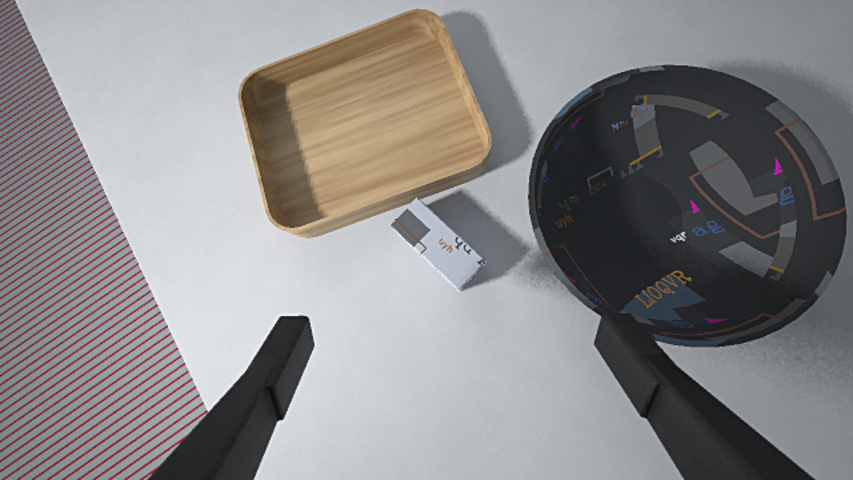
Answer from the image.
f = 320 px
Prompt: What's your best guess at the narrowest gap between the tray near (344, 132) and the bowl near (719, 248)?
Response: approximately 28 mm

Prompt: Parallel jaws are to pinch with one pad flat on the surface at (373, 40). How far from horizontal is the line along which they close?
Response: approximately 0 degrees

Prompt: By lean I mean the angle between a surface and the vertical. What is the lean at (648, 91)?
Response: approximately 29 degrees

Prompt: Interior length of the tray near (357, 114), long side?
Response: approximately 133 mm

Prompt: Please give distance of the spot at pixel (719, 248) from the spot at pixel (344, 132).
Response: approximately 223 mm

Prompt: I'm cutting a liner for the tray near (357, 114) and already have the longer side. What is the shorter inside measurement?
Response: approximately 109 mm

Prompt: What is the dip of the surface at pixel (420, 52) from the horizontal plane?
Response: approximately 0 degrees

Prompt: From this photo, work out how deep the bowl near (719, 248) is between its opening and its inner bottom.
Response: approximately 40 mm

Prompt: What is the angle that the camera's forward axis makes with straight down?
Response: approximately 12 degrees

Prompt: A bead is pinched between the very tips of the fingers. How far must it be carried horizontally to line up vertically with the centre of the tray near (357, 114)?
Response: approximately 133 mm

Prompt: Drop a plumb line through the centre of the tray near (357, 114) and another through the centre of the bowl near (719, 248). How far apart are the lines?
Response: approximately 169 mm

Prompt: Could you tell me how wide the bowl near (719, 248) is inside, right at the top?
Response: approximately 126 mm

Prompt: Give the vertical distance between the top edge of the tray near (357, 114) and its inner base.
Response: approximately 18 mm

